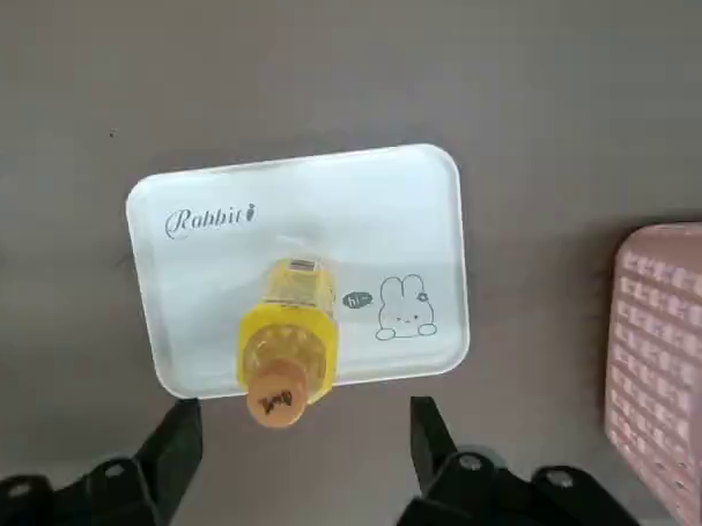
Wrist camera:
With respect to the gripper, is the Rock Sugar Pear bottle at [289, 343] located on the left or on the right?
left

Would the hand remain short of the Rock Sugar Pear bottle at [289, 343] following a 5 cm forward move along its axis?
yes

